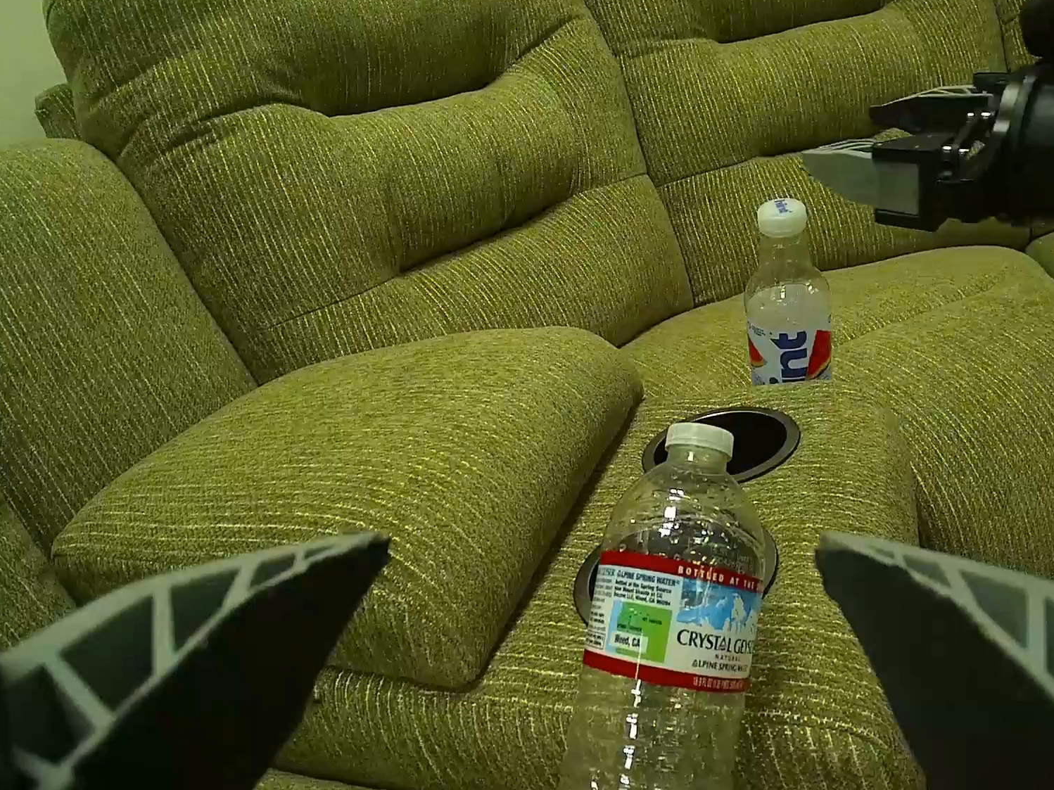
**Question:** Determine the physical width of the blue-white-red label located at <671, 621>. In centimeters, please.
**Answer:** 4.0

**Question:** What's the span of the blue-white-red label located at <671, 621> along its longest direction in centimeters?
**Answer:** 5.9

